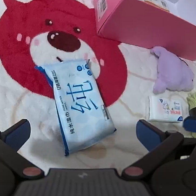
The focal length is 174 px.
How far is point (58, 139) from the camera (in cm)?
21.1
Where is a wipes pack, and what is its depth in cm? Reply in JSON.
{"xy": [80, 105], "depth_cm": 22.3}
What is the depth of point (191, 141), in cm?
7.9
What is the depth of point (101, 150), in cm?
22.7
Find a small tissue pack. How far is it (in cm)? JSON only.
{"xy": [166, 109], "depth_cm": 27.2}
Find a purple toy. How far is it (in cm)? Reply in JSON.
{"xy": [170, 74], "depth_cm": 29.5}
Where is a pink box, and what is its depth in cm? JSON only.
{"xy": [157, 25], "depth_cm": 26.3}
